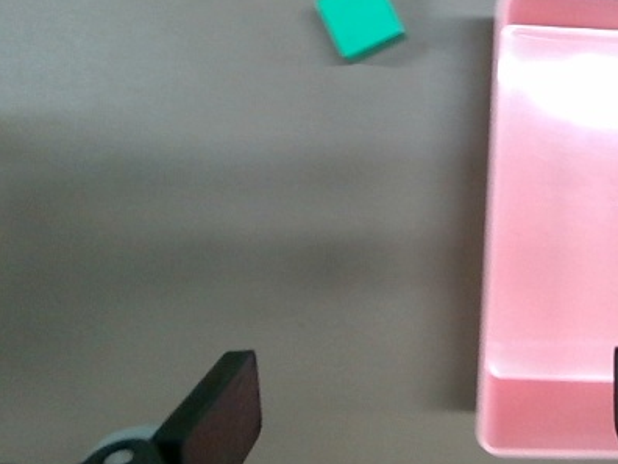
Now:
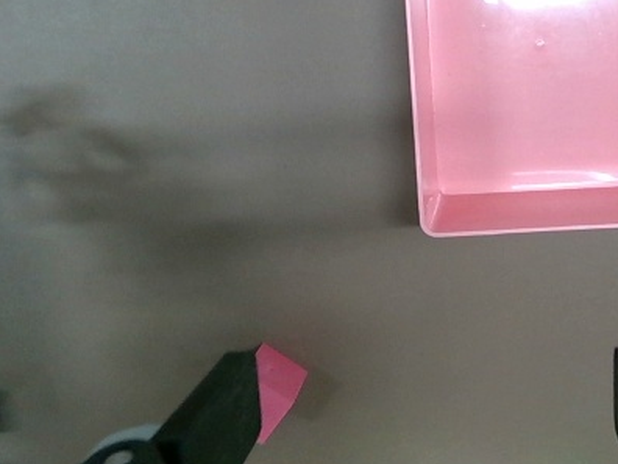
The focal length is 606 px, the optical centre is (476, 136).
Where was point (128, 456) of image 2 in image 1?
on the gripper
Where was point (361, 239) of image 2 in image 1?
[383, 424]
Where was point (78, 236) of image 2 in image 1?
[21, 392]
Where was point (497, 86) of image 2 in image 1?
[569, 251]
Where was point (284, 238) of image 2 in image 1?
[287, 414]
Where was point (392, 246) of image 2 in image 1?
[421, 435]
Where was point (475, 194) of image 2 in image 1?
[530, 379]
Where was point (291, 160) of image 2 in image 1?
[309, 318]
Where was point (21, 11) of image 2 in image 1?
[3, 107]
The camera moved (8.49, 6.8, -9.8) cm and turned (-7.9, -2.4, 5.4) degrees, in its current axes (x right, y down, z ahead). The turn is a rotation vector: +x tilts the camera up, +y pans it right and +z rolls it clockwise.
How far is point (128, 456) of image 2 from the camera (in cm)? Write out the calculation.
Match in image 1: it moves with the camera, so can't triangulate
Depth ≈ 10.3 cm
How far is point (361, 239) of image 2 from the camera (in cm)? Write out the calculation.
Match in image 1: (383, 424)
Lens distortion: small
Corrected for the turn = (383, 424) rotated by (7.9, 2.4, -5.4) degrees = (435, 332)
Disparity in y = 332 − 239 = 93 px
Pixels from centre = 332 − 136 = 196 px
Depth = (focal length × move down − pixels from centre × move ahead) ÷ disparity = (606 × 6.8 − 196 × (-9.8)) ÷ 93 = (4120.8 − (-1920.8)) ÷ 93 = 6041.6 ÷ 93 = 65.0 cm
